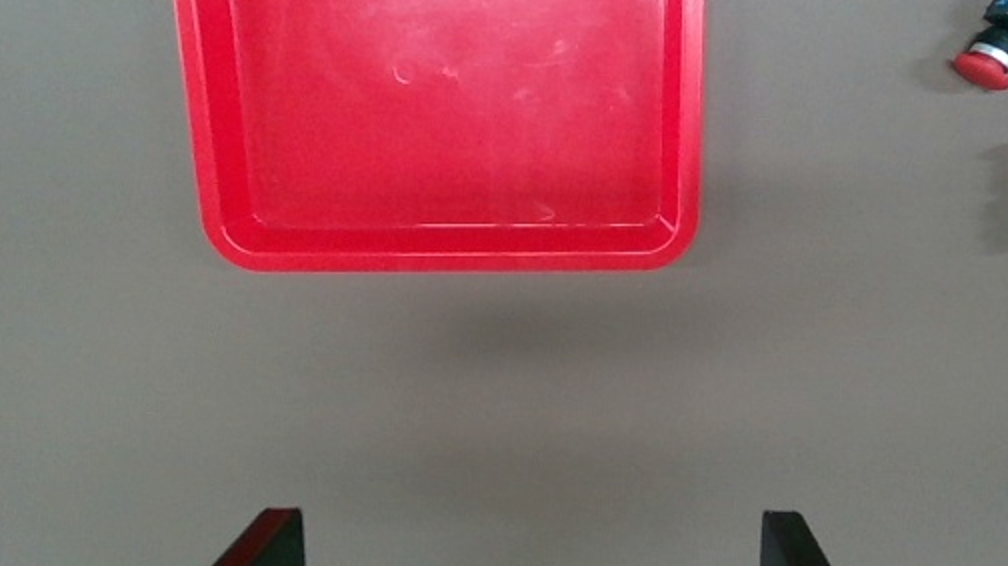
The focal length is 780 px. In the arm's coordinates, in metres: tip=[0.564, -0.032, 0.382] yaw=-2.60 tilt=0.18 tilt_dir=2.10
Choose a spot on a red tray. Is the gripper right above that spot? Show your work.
Red tray: pixel (443, 45)
Where the gripper would land: (570, 173)
Error right in the image ≈ -0.083 m
Error up in the image ≈ 0.089 m
Image right, in the arm's axes = (cos(yaw), sin(yaw)) = (cos(-2.60), sin(-2.60)) = (-0.857, -0.516)
Image up, in the arm's axes = (-sin(yaw), cos(yaw)) = (0.516, -0.857)
Move = error right * image right + error up * image up = -0.083 * (-0.857, -0.516) + 0.089 * (0.516, -0.857) = (0.117, -0.033) m
Goal = tip + move = (0.564, -0.032) + (0.117, -0.033) = (0.681, -0.065) m
Distance to move = sqrt(0.117^2 + (-0.033)^2) = 0.122 m
Lined up (within 0.02 m)? 0.122 >= 0.02, so no
